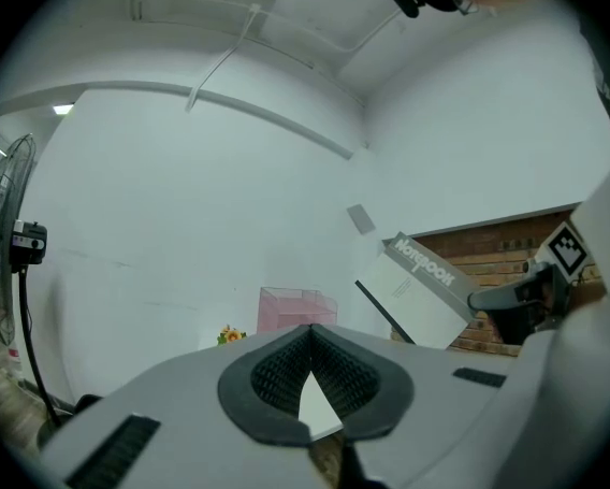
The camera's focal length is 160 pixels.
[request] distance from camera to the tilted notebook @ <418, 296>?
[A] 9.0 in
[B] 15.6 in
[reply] A
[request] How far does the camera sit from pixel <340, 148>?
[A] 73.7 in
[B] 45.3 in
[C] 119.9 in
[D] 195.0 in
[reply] B
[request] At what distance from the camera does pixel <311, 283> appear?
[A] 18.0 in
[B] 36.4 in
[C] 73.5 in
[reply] B
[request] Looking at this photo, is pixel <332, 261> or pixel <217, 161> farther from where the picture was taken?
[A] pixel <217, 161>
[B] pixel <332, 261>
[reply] B
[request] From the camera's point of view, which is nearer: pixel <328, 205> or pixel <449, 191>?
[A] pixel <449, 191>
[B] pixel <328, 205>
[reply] A
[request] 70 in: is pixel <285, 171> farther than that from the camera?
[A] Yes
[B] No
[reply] B
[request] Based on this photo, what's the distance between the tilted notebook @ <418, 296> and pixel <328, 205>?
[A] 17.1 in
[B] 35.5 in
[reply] B
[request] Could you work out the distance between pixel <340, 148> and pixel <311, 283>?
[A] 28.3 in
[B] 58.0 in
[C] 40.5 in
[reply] C
